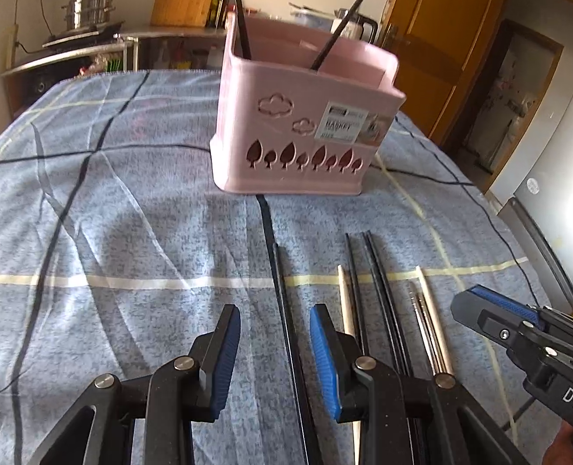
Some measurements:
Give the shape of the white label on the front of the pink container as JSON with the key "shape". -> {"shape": "rectangle"}
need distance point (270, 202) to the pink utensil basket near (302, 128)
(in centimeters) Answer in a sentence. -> I'd say 6.5 cm.
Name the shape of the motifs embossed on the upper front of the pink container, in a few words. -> Small cloud shapes
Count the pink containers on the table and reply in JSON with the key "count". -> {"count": 1}
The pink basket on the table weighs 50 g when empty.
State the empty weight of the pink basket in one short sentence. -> The pink basket weighs 50 g when empty.
